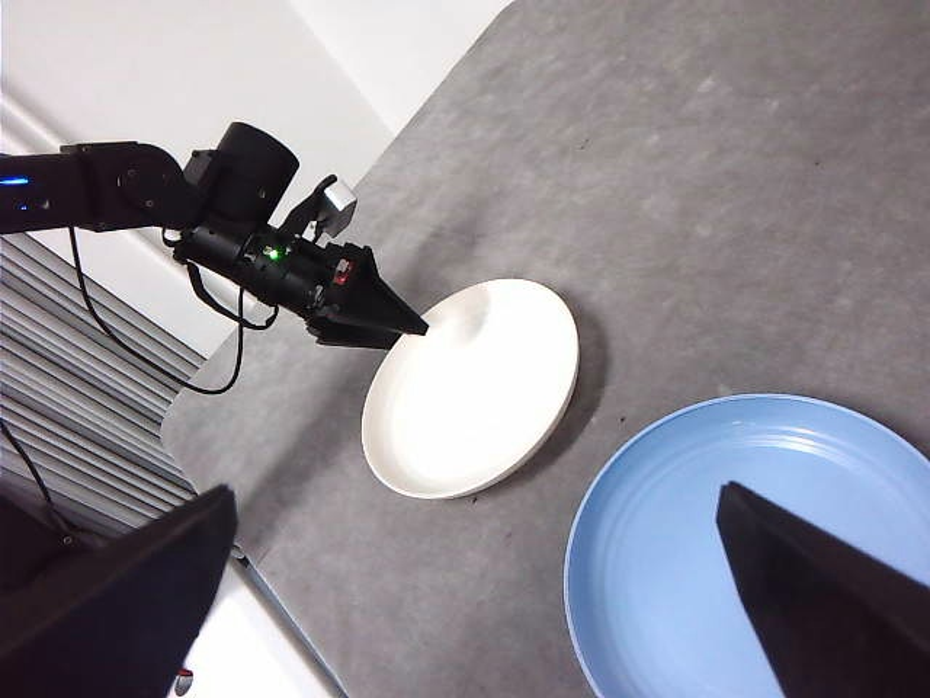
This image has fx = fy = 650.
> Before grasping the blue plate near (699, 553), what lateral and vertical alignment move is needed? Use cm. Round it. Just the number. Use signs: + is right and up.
[+12, -16]
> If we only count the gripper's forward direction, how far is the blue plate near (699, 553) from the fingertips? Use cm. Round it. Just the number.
19
